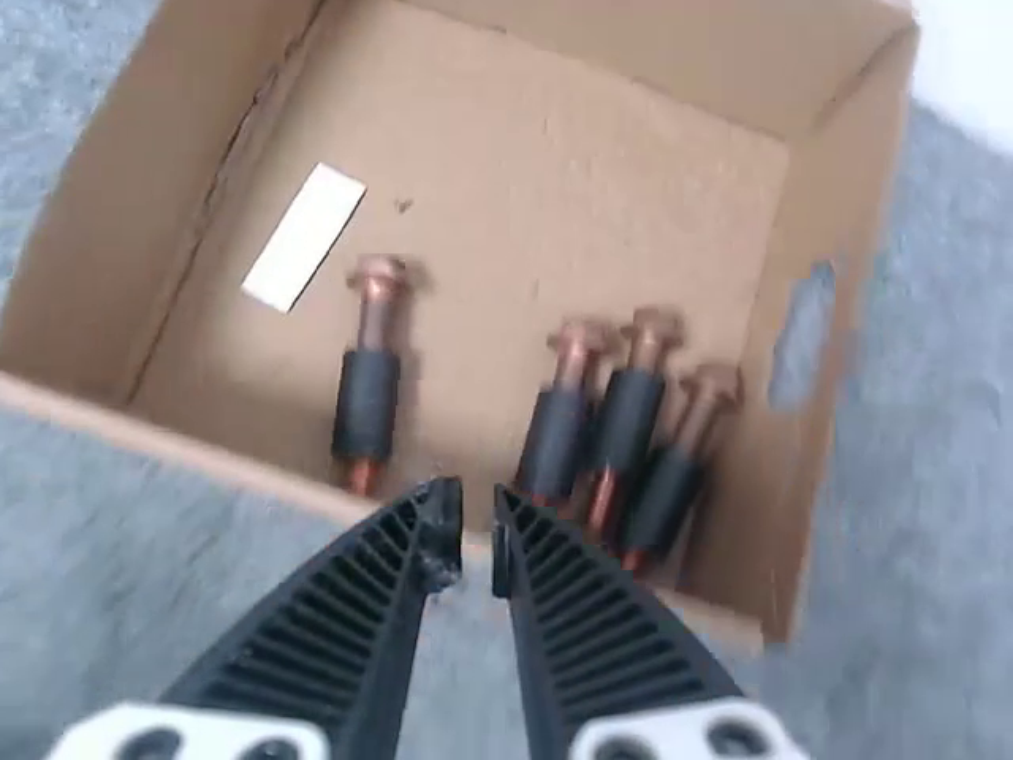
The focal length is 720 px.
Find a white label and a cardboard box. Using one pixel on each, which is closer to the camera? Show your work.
White label: pixel (304, 238), depth ≈ 24.0 cm
Cardboard box: pixel (144, 285), depth ≈ 21.3 cm
Compare the depths: 21.3 < 24.0
Closer to the camera: cardboard box
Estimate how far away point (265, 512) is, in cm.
22.0
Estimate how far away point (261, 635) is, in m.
0.09
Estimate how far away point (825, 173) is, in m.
0.24
